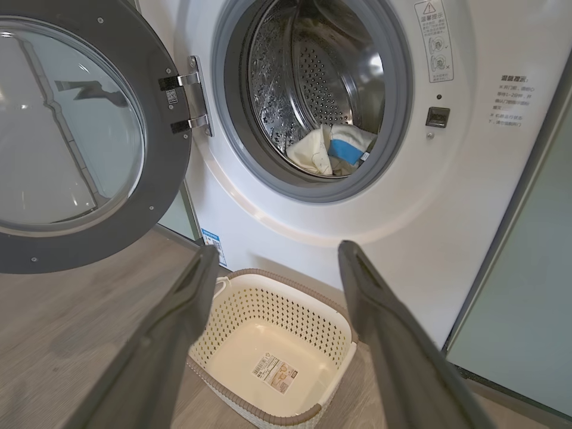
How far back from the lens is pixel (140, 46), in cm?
It's about 41.4cm away.

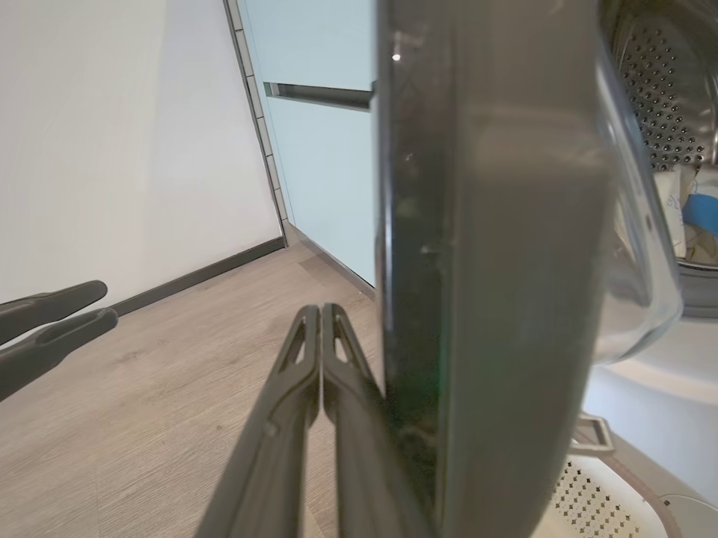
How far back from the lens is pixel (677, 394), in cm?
It's about 39.2cm away.

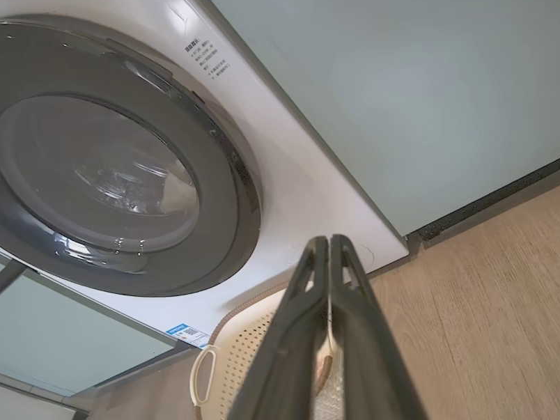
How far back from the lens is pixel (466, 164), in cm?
It's about 48.4cm away.

